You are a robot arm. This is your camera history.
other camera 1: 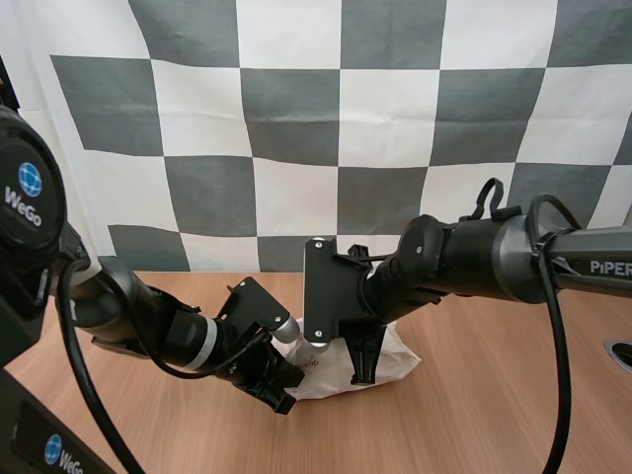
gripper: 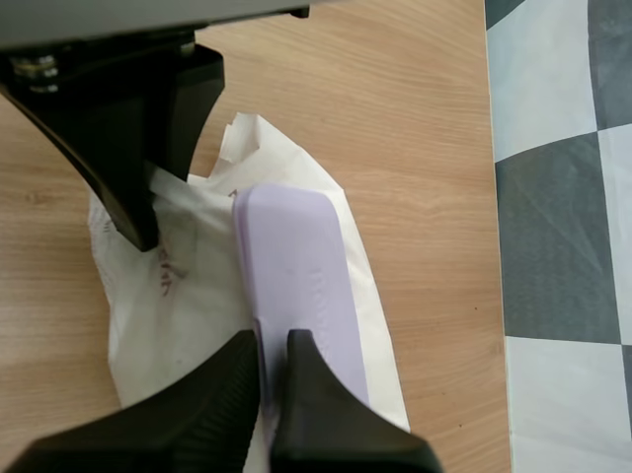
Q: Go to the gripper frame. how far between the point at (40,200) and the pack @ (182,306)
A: about 90 mm
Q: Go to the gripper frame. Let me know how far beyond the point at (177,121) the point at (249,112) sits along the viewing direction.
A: about 98 mm
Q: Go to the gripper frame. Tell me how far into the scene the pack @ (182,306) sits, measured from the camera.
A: about 137 mm
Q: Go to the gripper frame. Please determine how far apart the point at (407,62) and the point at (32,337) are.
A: about 294 mm
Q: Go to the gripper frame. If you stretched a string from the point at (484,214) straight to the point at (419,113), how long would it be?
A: about 103 mm
